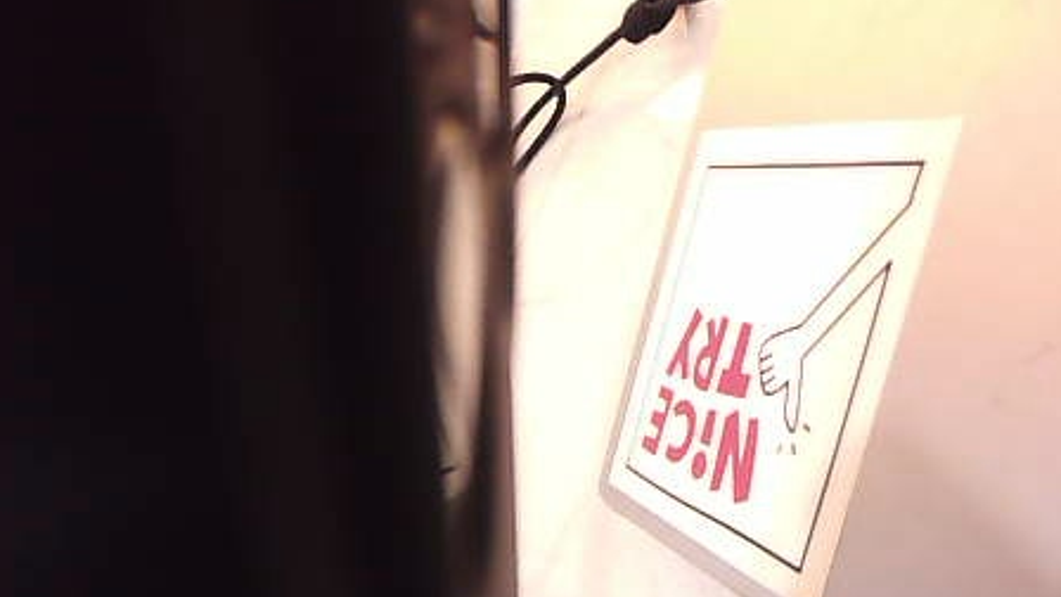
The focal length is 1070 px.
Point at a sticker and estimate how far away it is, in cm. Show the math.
Location: (789, 268)
Endpoints: (708, 551), (831, 125)
Span in the image = √((831 − 708)² + (551 − 125)²) = 443 px
True span ≈ 9.1 cm
Distance = focal length × true span ÷ span in the image = 1070 × 9.1 ÷ 443 = 22.0 cm
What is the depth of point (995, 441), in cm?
16.3
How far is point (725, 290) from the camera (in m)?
0.241
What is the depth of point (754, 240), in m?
0.235
